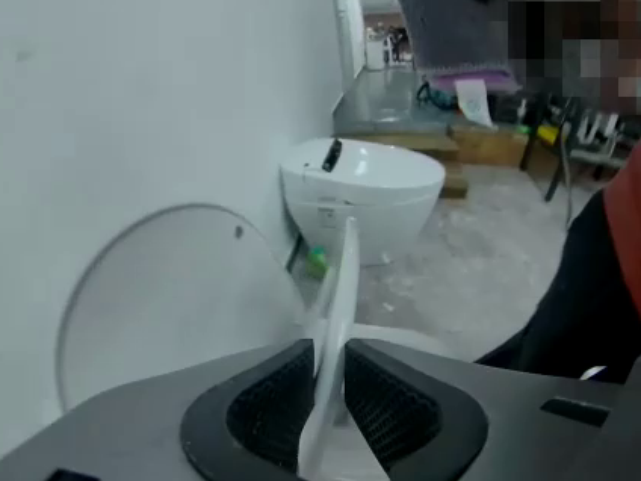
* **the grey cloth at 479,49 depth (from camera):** 3.7 in.
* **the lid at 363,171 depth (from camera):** 32.3 in.
